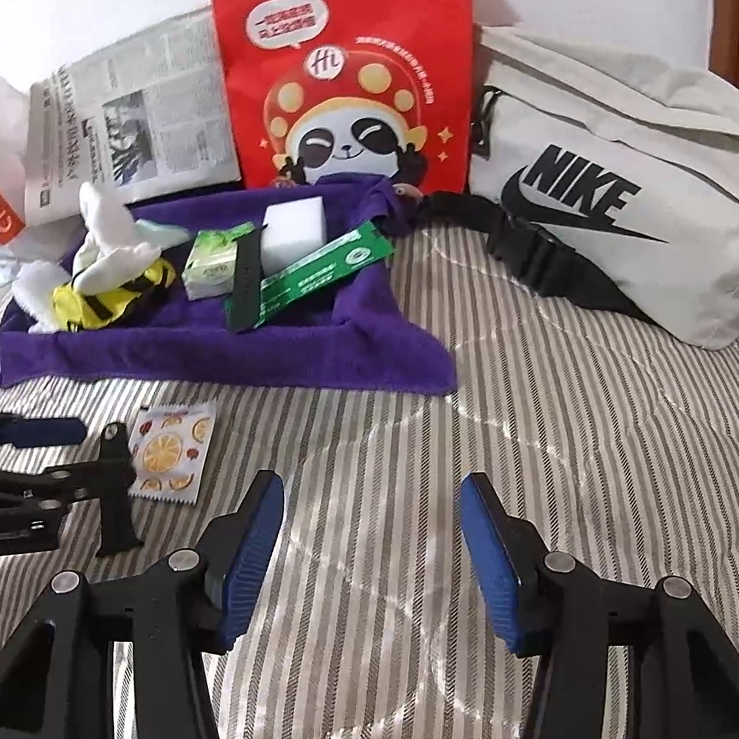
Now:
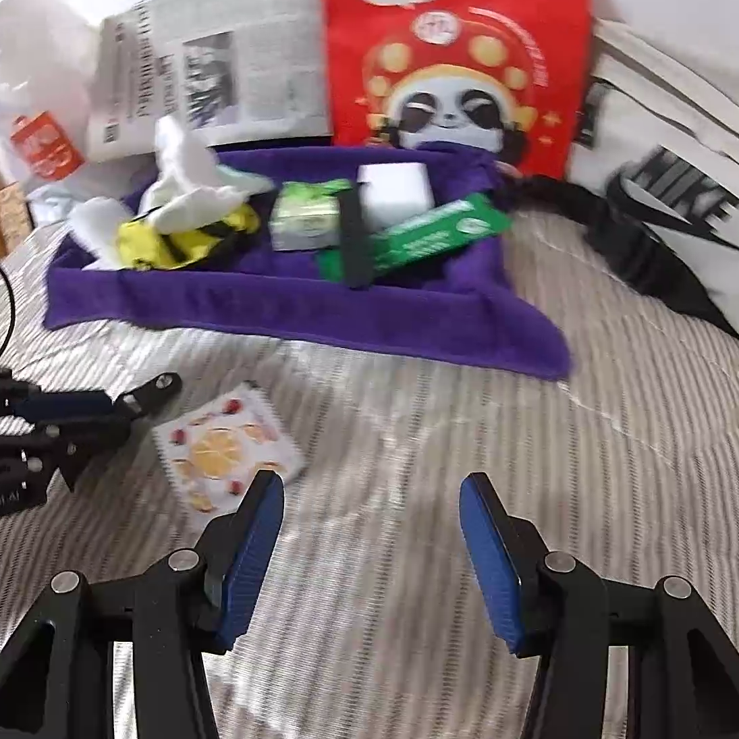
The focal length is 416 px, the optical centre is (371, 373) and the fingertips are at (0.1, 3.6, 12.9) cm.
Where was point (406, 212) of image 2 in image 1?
[303, 249]
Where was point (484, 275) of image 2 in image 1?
[363, 303]
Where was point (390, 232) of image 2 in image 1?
[288, 271]
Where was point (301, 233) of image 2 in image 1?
[208, 281]
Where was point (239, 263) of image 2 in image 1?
[157, 316]
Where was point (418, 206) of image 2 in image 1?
[313, 241]
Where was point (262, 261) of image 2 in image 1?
[177, 311]
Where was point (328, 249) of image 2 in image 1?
[230, 295]
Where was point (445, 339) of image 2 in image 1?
[329, 369]
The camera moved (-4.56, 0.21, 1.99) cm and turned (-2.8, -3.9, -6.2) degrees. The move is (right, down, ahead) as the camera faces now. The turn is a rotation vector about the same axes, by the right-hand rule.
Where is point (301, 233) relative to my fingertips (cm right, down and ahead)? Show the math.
Same point in image 1: (208, 281)
Lens distortion: too large to triangulate
Depth ≈ 27.8 cm
Right of the camera ≈ -5.0 cm
Down from the camera ≈ -9.9 cm
From the fingertips = (right, down, depth) - fingertips = (-5.0, -9.9, 27.8) - (0.1, 3.6, 12.9) = (-5.1, -13.5, 14.9) cm
Between the fingers? no
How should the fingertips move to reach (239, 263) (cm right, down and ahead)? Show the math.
Same point in image 1: (157, 316)
Lens distortion: too large to triangulate
Depth ≈ 28.6 cm
Right of the camera ≈ -9.7 cm
Down from the camera ≈ -8.0 cm
From the fingertips = (right, down, depth) - fingertips = (-9.7, -8.0, 28.6) - (0.1, 3.6, 12.9) = (-9.8, -11.6, 15.7) cm
Between the fingers? no
